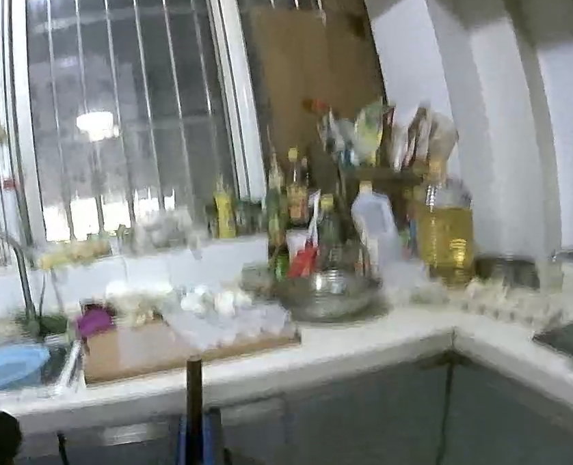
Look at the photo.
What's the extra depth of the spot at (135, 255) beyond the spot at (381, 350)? ~35.6 cm
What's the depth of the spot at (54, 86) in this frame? ~118.0 cm
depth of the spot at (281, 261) ~116.2 cm
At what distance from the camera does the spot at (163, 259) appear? ~109.9 cm
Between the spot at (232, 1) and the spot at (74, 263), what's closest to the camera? The spot at (74, 263)
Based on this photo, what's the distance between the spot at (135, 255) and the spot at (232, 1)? ~89.2 cm
